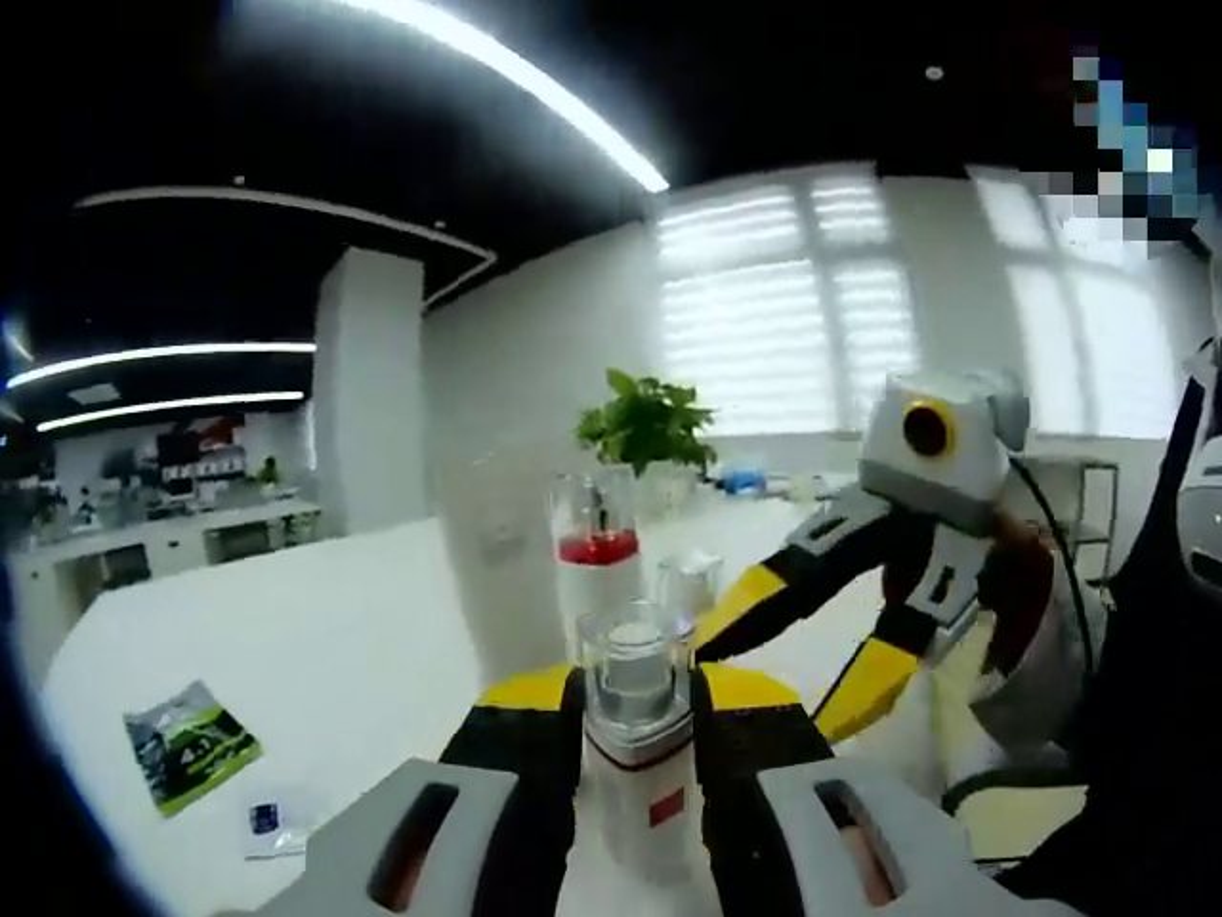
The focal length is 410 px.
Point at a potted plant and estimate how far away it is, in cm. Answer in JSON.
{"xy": [646, 428], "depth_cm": 95.6}
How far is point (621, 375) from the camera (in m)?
1.08
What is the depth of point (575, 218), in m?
2.73
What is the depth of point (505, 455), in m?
0.16
